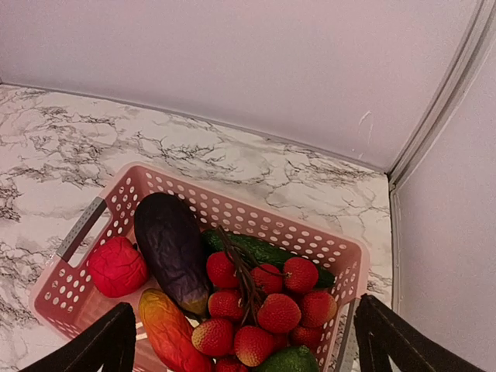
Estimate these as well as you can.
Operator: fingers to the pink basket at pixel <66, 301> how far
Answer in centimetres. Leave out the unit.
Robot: 24.5
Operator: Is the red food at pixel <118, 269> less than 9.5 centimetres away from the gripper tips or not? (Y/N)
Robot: N
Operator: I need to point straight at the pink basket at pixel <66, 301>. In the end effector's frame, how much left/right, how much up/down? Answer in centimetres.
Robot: left: 19.1, down: 12.7
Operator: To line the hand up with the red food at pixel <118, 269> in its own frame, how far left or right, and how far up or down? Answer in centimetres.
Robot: left: 12.4, down: 9.3
